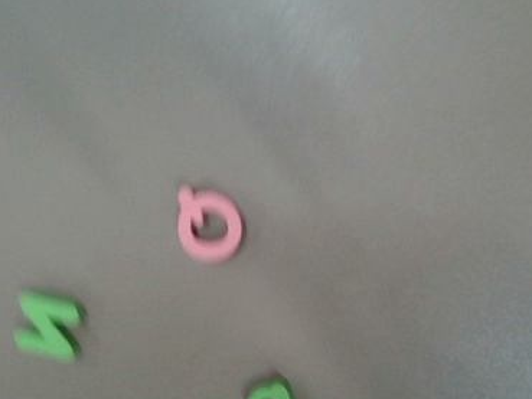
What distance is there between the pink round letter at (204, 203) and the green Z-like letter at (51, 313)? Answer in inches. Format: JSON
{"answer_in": 4.0}
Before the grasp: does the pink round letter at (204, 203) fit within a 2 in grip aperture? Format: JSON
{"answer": true}
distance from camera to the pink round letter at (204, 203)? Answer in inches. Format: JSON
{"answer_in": 10.9}
